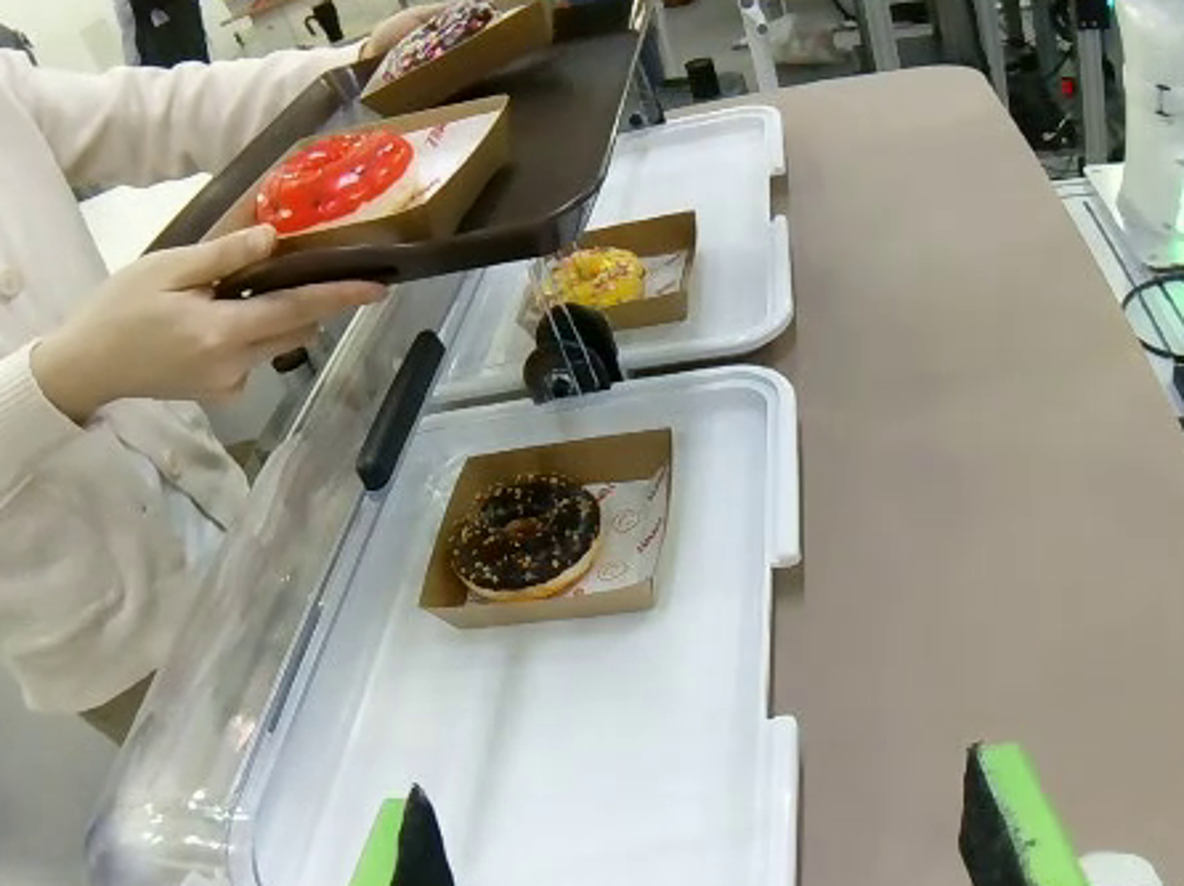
Before I pick it up, is the chocolate donut at column 524, row 542 wider than 65 millimetres? Answer in JSON. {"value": true}
depth of the chocolate donut at column 524, row 542
Use millimeters. Roughly is fine. Answer in JSON. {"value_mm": 558}
